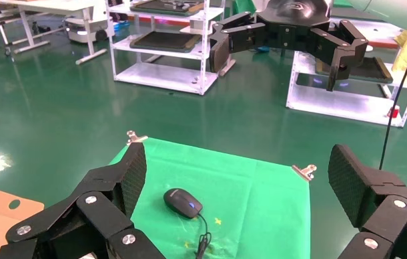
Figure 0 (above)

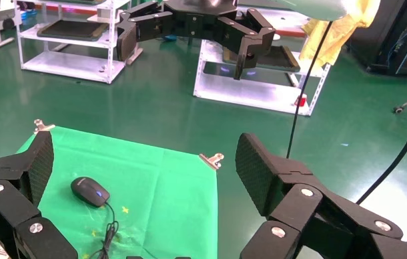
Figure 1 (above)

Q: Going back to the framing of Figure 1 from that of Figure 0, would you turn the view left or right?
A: right
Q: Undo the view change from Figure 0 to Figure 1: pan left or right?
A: left
